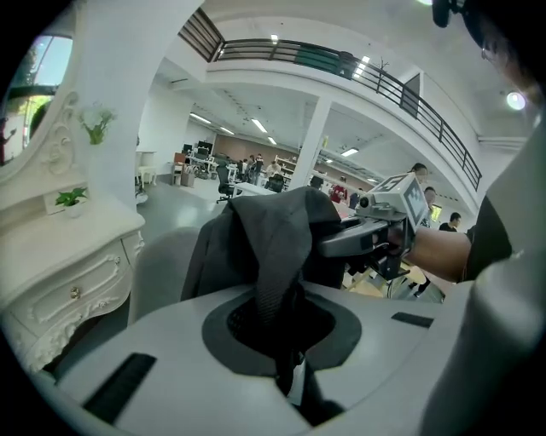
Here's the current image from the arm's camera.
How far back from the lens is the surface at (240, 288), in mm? 89
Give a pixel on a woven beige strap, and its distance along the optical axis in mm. not in this picture
